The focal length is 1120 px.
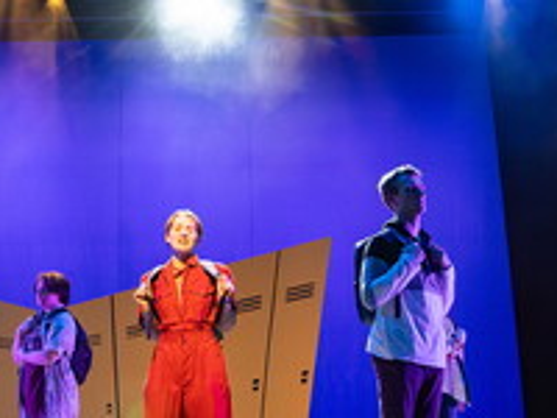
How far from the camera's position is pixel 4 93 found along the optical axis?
8399 mm

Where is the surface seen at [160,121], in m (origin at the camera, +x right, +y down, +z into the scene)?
(-0.90, -0.66, 8.40)

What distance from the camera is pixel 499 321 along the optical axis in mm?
7973

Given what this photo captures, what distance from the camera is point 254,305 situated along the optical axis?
7249 mm

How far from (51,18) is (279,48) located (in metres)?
1.77

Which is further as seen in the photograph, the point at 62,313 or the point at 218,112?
the point at 218,112

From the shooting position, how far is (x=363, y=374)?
308 inches

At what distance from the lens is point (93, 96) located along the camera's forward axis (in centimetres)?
845

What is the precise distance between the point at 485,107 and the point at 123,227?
9.29 ft

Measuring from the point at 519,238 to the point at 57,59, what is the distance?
3.69m

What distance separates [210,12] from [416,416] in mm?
5155

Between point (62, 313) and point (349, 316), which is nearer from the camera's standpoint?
point (62, 313)

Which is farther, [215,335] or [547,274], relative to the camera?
[547,274]

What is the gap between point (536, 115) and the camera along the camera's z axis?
7.52 metres

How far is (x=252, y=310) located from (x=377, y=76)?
2283 mm

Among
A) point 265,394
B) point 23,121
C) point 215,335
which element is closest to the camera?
point 215,335

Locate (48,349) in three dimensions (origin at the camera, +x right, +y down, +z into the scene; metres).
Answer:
(-1.14, 0.70, 5.44)

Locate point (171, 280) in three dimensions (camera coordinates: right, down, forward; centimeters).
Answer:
(-47, 31, 488)

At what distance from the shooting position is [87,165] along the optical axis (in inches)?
327

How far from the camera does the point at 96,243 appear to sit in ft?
26.8

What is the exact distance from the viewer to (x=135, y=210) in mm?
8231

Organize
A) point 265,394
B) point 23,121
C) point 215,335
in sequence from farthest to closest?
point 23,121 → point 265,394 → point 215,335

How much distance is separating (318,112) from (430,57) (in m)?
0.95
